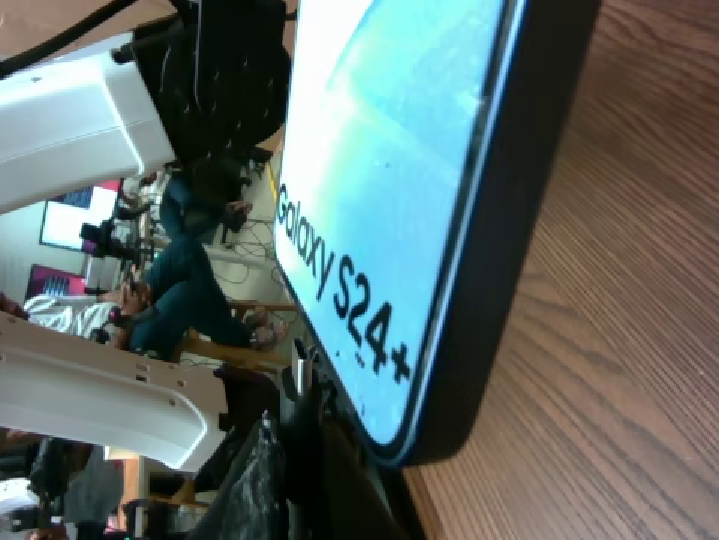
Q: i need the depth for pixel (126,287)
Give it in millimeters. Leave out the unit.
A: 1917
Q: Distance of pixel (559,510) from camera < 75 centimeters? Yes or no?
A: yes
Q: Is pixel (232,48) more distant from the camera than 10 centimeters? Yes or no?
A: yes
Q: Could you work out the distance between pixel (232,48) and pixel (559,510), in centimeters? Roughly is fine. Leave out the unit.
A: 31
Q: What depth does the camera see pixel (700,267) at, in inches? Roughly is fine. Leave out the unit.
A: 10
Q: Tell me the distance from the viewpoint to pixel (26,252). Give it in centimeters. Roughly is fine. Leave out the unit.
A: 247
